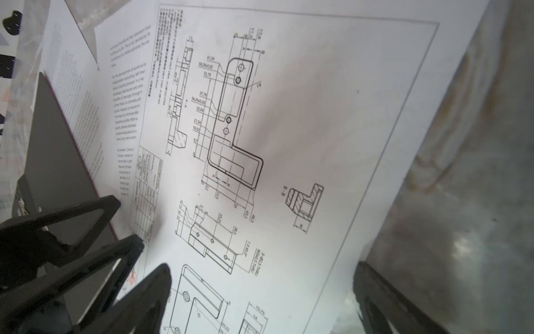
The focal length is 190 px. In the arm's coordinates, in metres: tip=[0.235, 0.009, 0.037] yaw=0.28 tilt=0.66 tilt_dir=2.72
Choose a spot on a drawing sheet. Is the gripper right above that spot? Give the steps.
Drawing sheet: pixel (332, 115)
Going straight down, the gripper lands at: (282, 249)
Offset right in the image ≈ 0.029 m
Offset up in the image ≈ 0.074 m
Image right, in the arm's axes = (cos(yaw), sin(yaw)) = (cos(0.28), sin(0.28)) = (0.961, 0.276)
Image up, in the arm's axes = (-sin(yaw), cos(yaw)) = (-0.276, 0.961)
Move = offset right * image right + offset up * image up = 0.029 * (0.961, 0.276) + 0.074 * (-0.276, 0.961) = (0.007, 0.079) m
Target = tip + move = (0.235, 0.009) + (0.007, 0.079) = (0.242, 0.088) m
Distance to move = sqrt(0.007^2 + 0.079^2) = 0.079 m
Lined up (within 0.02 m)? 0.079 >= 0.02, so no
